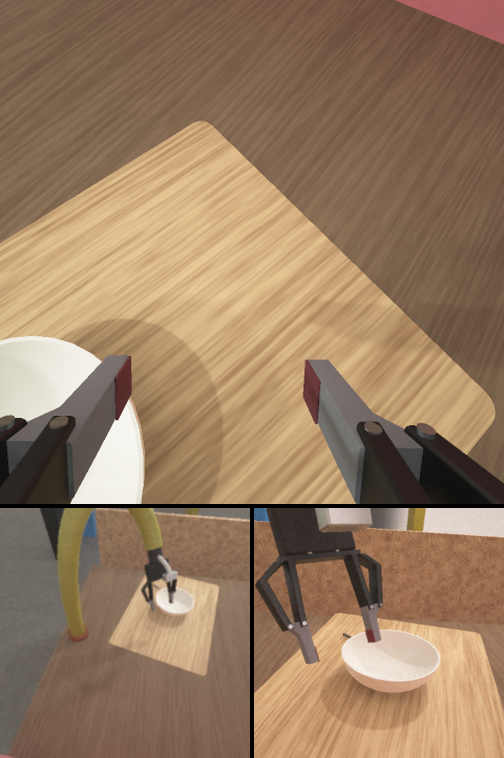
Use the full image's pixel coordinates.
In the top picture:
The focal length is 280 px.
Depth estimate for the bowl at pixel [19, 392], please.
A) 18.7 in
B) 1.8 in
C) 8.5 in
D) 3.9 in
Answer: C
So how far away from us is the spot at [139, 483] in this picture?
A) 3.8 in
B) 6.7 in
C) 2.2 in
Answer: B
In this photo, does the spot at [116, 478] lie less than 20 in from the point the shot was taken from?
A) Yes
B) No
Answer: A
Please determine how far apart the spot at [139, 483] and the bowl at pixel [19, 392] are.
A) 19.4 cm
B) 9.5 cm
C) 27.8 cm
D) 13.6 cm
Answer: D
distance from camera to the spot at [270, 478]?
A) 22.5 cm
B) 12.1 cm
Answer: A
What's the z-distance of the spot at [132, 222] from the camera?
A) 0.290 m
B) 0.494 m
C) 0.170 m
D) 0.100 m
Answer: A
